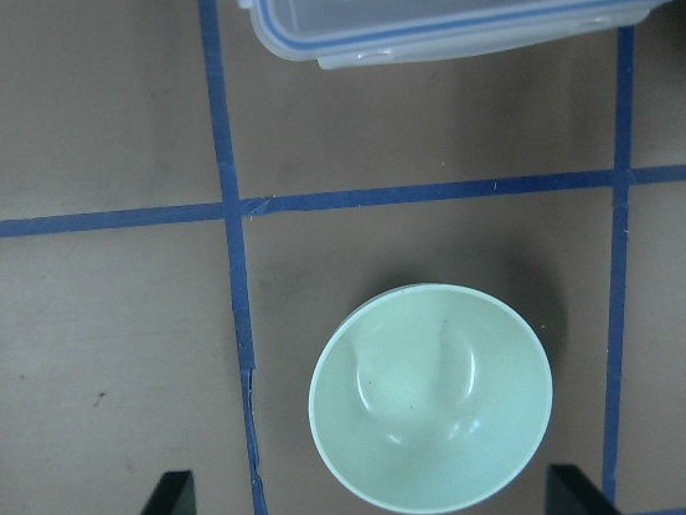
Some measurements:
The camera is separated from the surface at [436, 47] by 27.0 cm.
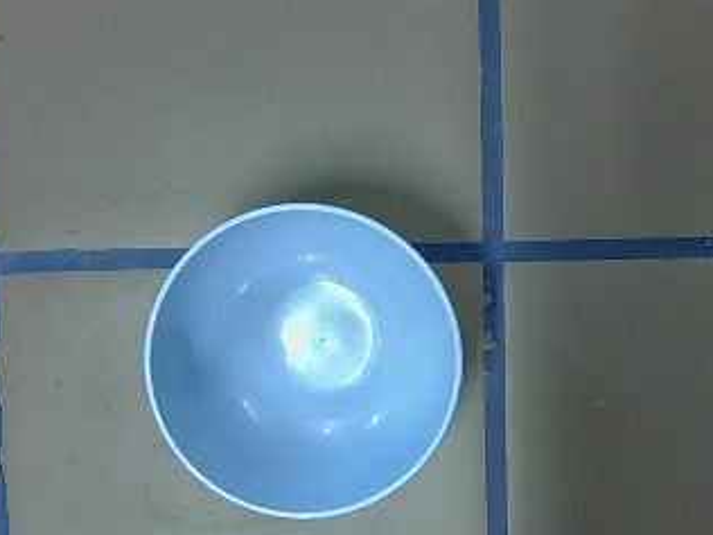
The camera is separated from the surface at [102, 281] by 52.1 cm.
